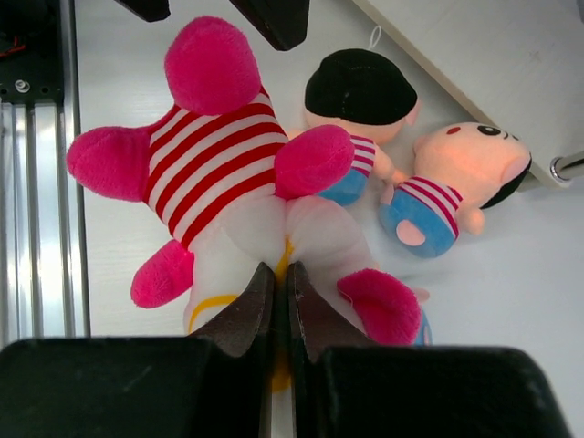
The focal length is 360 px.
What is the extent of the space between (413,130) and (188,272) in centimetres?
38.1

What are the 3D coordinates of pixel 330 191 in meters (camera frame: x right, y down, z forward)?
(0.039, -0.031, 0.361)

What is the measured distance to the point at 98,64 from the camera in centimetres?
40.9

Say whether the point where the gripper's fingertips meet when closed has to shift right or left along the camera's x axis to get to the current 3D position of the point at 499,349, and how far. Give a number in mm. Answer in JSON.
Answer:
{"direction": "right", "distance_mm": 24}

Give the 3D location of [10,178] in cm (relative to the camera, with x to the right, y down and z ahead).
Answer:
(-29.8, -4.6, 37.4)

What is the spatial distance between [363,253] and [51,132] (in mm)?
391

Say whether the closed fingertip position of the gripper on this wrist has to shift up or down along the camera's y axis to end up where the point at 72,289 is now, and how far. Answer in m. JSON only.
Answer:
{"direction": "down", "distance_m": 0.050}

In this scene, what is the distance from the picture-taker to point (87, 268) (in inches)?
14.78

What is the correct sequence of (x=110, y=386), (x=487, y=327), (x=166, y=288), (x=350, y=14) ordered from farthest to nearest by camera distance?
(x=350, y=14) > (x=487, y=327) > (x=166, y=288) > (x=110, y=386)

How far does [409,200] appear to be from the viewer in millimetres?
377

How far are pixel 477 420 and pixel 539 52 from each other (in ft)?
1.78

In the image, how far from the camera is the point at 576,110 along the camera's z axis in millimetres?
426

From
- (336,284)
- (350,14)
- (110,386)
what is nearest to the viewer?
(110,386)

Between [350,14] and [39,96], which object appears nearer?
[39,96]

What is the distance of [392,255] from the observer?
1.415ft

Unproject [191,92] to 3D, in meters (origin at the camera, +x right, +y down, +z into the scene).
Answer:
(-0.044, -0.057, 0.157)

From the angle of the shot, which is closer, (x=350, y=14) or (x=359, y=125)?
(x=359, y=125)

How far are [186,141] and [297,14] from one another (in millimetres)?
85

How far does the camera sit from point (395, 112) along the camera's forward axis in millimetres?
366

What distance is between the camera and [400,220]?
14.57 inches

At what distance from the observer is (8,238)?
0.36m

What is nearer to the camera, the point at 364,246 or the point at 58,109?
the point at 364,246

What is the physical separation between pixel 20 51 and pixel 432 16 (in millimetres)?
466

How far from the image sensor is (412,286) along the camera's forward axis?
0.43 m

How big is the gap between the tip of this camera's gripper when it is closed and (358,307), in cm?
3.4

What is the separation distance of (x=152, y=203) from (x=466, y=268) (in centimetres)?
39.8

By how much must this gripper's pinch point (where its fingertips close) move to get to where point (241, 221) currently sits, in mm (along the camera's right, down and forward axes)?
(-17, -20, 0)
